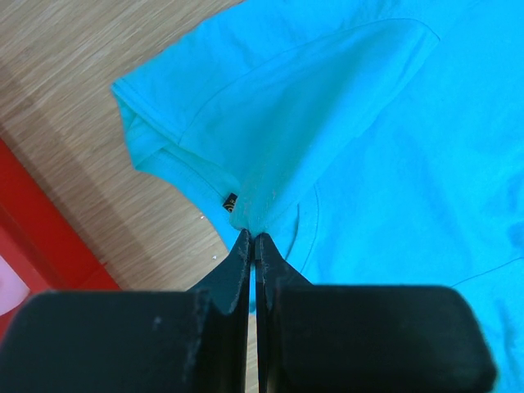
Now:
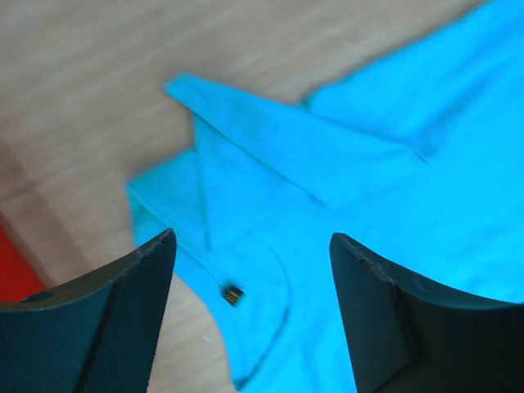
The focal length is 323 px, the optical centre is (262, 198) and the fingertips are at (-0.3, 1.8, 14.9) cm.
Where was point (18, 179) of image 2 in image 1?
[17, 96]
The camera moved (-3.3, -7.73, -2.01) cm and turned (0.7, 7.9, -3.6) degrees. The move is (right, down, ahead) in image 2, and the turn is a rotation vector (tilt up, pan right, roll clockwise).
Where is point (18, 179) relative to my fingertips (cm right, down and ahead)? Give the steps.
In image 1: (17, 96)
Lens distortion: small
Without the rotation = (17, 96) rotated by (-0.7, -7.9, 3.6) degrees = (-52, 69)
Disparity in y = 69 - 179 = -110 px
Pixels from centre = 69 - 198 = -129 px
Depth = (focal length * move down - pixels from centre * move ahead) / disparity = (323 * (-7.73) - (-129) * (-2.01)) / (-110) = (-2496.79 - 259.29) / (-110) = -2756.08 / (-110) = 25.1 cm
Right of the camera ~ -19.3 cm
Down from the camera ~ -1.5 cm
Offset = (right, down, depth) - fingertips = (-19.3, -1.5, 25.1) - (-0.3, 1.8, 14.9) = (-19.0, -3.3, 10.2) cm
Between the fingers? no
